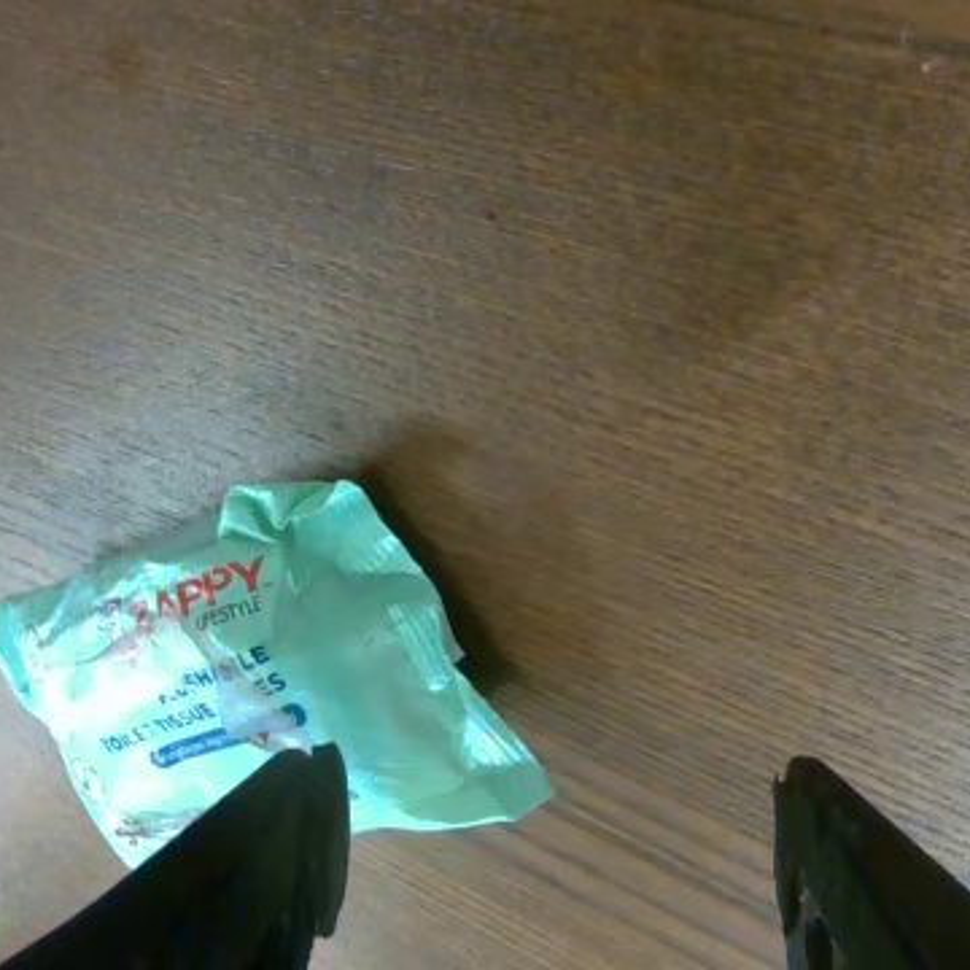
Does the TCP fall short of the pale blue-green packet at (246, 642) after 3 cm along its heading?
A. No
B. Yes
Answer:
B
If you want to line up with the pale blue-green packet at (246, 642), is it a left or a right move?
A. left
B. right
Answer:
A
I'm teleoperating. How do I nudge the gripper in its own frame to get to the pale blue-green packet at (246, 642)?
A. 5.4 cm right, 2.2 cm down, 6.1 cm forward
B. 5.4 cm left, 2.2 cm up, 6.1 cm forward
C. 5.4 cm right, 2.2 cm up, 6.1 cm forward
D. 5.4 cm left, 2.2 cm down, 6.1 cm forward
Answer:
D
